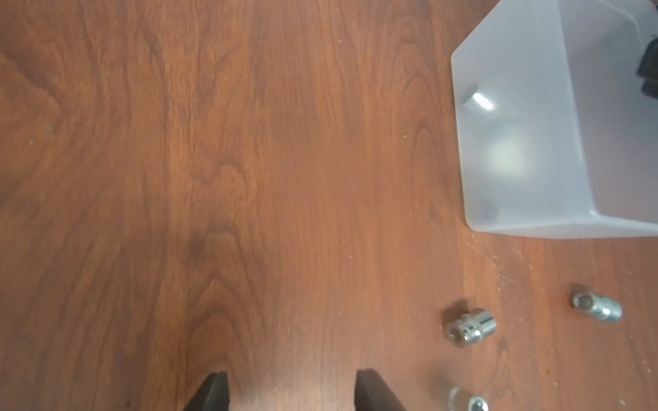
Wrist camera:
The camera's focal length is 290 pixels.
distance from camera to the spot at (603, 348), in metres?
0.25 m
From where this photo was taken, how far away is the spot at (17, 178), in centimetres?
11 cm
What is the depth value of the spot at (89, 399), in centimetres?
10 cm
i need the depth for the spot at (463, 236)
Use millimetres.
210 mm
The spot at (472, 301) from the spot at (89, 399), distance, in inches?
8 in
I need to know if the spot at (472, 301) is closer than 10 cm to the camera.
no
